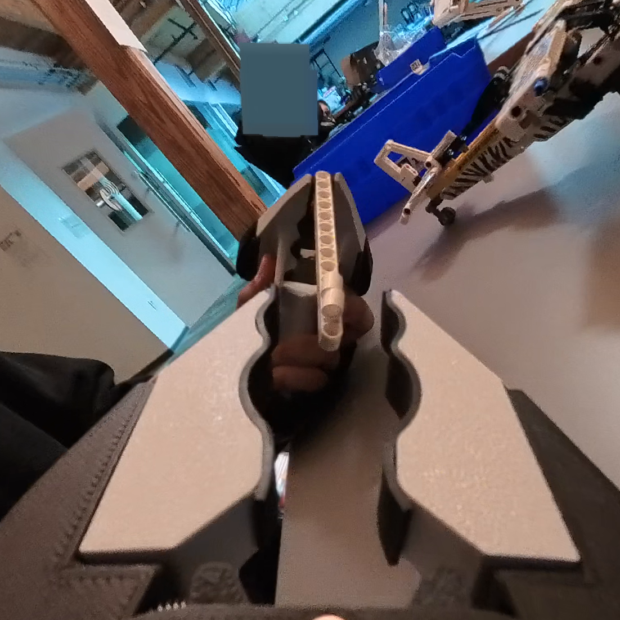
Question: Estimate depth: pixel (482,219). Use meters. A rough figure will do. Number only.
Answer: 0.4

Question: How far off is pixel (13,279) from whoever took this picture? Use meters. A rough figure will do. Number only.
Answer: 4.2

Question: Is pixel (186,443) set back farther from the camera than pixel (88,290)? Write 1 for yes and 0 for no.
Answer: 0

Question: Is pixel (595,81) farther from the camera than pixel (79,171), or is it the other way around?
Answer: pixel (79,171)

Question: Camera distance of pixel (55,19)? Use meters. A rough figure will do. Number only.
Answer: 1.8

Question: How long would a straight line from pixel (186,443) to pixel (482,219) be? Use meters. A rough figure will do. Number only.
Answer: 0.4

